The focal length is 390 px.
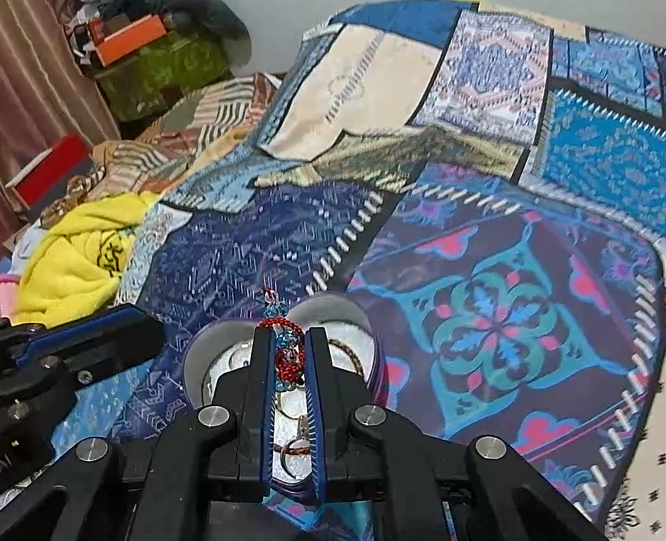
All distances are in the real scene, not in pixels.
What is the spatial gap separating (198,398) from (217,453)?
0.119 metres

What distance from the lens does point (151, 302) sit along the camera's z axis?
309 millimetres

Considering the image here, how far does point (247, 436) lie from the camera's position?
0.242 ft

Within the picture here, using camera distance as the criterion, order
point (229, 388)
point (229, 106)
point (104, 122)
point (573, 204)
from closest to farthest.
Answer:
point (229, 388) → point (573, 204) → point (229, 106) → point (104, 122)

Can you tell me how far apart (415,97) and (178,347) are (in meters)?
0.451

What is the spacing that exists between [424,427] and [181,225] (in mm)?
305

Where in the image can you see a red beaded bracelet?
(286, 354)

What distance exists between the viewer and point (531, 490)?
0.189 ft

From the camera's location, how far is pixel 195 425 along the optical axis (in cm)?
7.3

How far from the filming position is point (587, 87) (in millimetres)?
426

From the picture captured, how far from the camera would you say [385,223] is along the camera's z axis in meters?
0.263

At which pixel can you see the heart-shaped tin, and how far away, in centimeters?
[345, 316], 19.5 centimeters

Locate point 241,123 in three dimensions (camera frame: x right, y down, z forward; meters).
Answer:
(-0.217, -0.357, 0.878)

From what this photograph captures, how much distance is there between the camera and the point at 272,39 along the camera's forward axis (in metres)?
1.444

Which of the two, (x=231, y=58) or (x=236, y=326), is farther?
(x=231, y=58)

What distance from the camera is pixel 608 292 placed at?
18.8cm

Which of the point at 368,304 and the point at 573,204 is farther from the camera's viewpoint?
the point at 573,204

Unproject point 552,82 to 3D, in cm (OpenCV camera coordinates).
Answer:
(32.3, -25.5, 44.3)

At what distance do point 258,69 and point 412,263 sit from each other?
1.681 m
